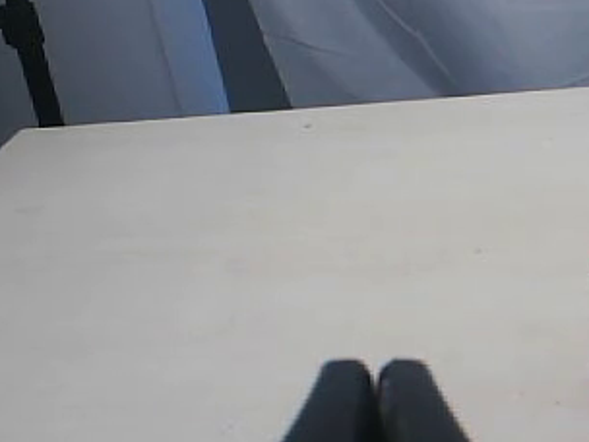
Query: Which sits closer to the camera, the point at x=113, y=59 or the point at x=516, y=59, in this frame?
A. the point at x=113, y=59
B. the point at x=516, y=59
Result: B
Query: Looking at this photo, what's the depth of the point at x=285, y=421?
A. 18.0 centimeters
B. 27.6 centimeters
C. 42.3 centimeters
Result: C
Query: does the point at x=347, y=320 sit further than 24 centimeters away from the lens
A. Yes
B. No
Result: A
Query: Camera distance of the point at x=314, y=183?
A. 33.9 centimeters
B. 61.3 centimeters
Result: B
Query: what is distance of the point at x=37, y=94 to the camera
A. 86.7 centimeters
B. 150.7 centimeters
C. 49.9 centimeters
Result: A
